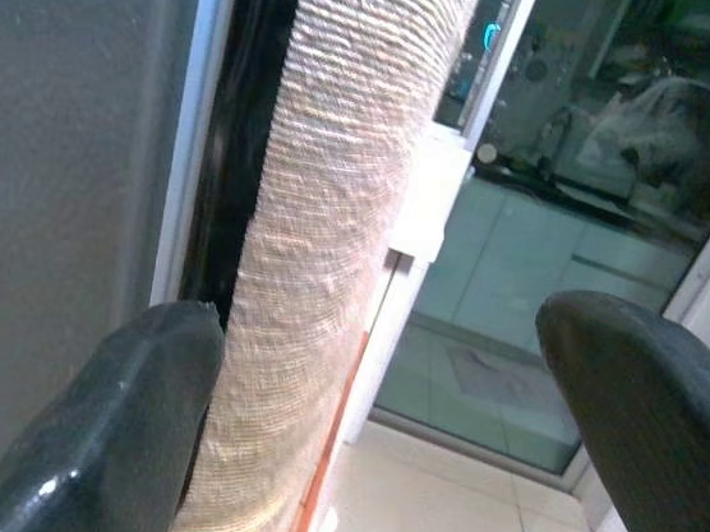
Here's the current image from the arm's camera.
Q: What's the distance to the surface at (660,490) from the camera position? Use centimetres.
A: 6.7 centimetres
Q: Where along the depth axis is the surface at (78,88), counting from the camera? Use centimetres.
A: 8.9 centimetres
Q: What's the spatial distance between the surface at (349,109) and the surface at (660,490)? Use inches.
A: 3.0 inches
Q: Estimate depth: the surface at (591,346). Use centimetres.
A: 8.4 centimetres
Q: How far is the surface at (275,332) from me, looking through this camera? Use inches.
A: 4.4 inches
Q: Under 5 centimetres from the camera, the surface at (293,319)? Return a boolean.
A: false
